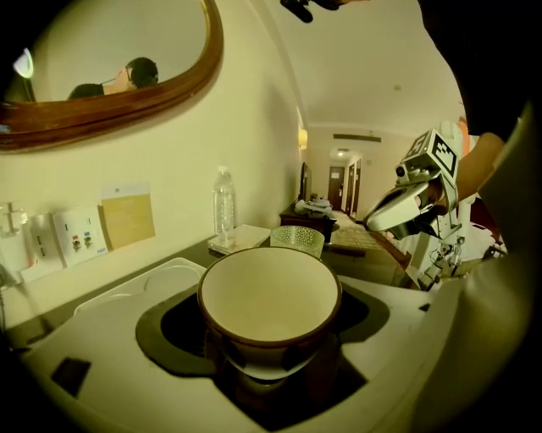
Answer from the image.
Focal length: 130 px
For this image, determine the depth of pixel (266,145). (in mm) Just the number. 740
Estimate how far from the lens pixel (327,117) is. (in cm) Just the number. 281.7
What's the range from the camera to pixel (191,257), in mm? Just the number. 274
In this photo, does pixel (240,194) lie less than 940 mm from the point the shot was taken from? Yes.
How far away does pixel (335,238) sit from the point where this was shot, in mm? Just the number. 2294
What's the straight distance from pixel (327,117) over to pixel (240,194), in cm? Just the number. 386.2
